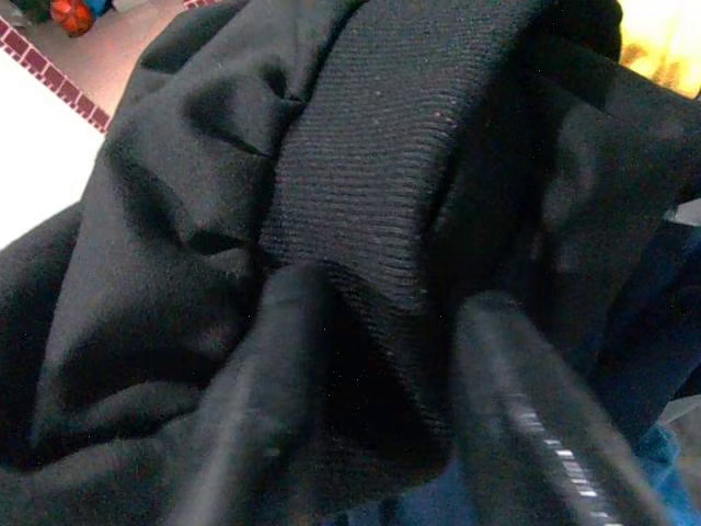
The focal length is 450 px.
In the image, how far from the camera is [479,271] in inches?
4.07

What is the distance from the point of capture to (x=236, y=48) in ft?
0.446

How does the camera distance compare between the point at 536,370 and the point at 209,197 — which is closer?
the point at 536,370

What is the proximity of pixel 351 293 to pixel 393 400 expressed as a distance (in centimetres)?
2.4

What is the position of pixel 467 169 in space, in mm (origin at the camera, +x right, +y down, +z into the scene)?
(23, -19, 91)

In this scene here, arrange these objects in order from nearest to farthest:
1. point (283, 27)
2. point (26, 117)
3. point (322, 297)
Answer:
1. point (322, 297)
2. point (283, 27)
3. point (26, 117)

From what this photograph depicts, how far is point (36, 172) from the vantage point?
1.071 metres

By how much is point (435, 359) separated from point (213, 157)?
71mm

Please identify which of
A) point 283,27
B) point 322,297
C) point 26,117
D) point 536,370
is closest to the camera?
point 536,370

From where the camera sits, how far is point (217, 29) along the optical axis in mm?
171

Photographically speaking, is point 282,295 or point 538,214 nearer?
point 282,295

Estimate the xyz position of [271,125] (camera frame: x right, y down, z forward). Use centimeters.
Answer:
(-2.1, -3.5, 11.3)

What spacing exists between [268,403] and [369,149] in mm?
60

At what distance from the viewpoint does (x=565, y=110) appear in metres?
0.112

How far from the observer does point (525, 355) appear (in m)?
0.067

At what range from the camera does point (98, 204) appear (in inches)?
4.24

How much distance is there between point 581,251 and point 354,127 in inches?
2.48

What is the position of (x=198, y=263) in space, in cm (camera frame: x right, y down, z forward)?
(-3.5, 0.0, 10.0)

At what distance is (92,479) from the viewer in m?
0.078

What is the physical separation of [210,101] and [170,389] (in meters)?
0.074

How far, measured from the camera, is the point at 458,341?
82mm

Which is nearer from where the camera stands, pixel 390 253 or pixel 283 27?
pixel 390 253

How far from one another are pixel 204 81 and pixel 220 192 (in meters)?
0.037
